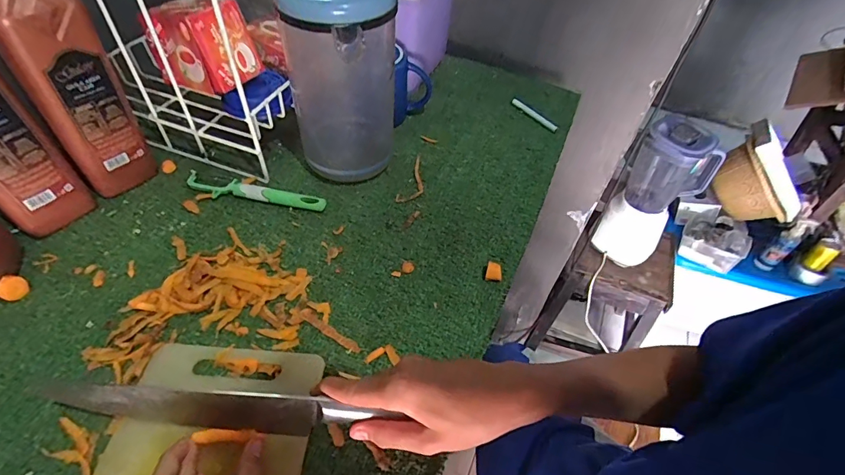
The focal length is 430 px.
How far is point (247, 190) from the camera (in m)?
0.508
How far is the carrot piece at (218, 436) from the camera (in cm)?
32.2
